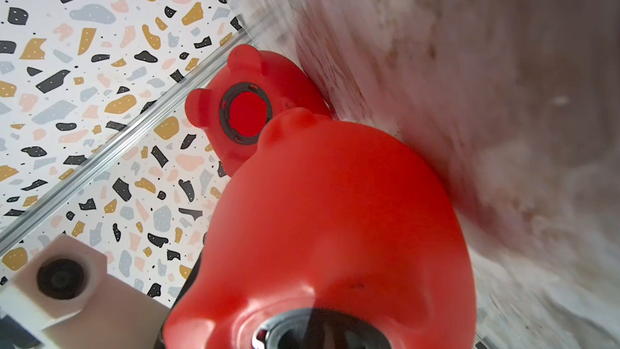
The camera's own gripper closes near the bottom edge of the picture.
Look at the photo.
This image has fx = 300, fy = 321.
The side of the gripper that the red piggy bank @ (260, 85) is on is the left.
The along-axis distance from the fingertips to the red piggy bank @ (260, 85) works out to 6.4 inches.
